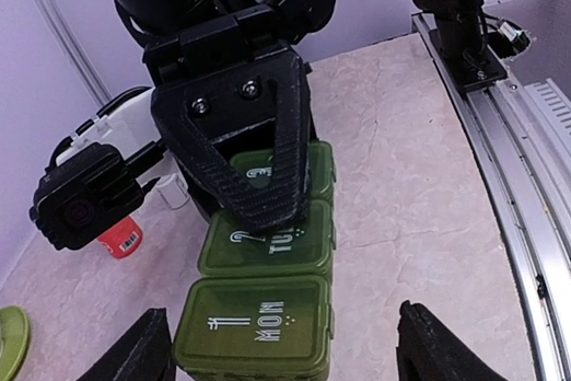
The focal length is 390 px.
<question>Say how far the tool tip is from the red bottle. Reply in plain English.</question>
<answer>About 39.9 centimeters straight-line.</answer>
